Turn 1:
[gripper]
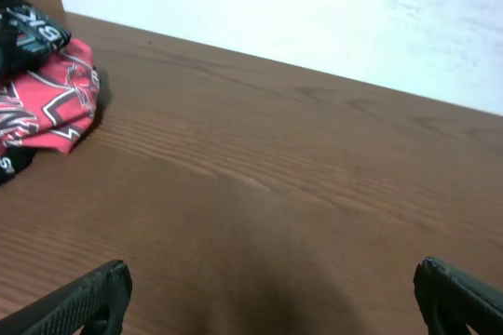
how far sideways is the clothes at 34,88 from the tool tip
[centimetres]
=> left by 25.3
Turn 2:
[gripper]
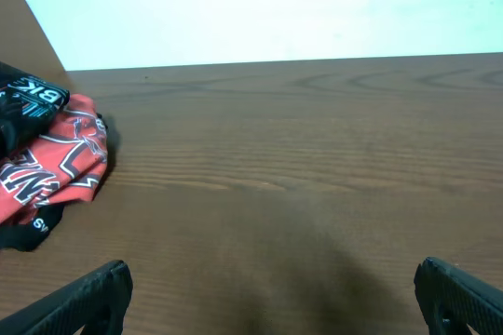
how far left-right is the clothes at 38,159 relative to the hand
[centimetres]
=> left by 25.9
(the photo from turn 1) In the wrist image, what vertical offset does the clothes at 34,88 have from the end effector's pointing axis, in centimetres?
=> up by 0.8
